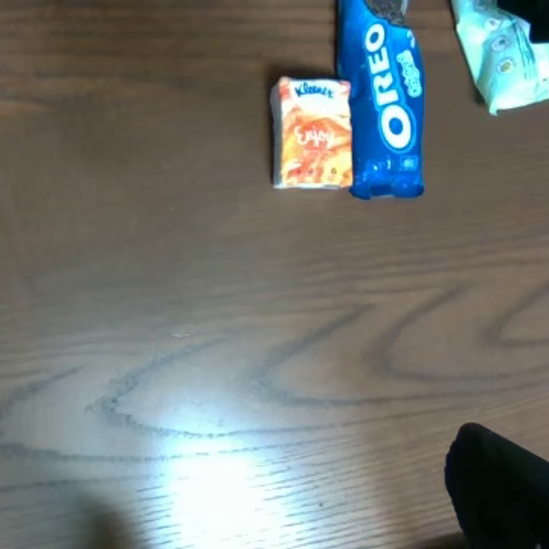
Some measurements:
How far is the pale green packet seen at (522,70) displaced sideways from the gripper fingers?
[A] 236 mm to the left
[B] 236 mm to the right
B
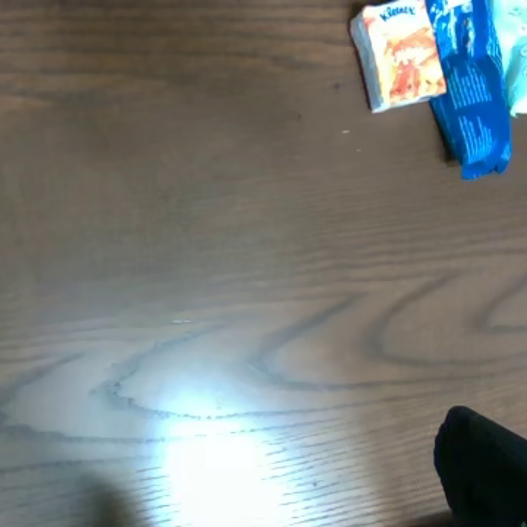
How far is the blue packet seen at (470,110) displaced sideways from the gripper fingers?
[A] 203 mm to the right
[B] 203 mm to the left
A
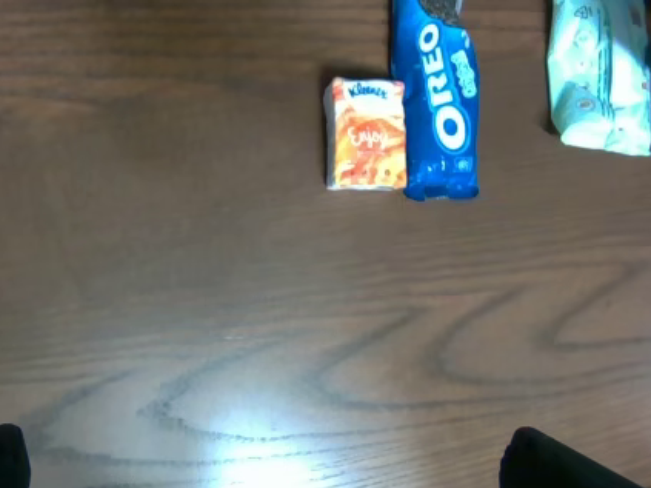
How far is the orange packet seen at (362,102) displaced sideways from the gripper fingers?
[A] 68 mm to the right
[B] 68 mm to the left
A
